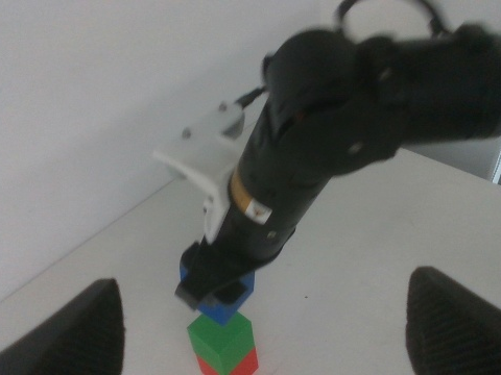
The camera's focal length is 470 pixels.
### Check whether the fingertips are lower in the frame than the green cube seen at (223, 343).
No.

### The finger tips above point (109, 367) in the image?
Yes.

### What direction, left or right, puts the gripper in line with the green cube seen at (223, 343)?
left

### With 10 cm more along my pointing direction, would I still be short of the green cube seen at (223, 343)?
Yes.

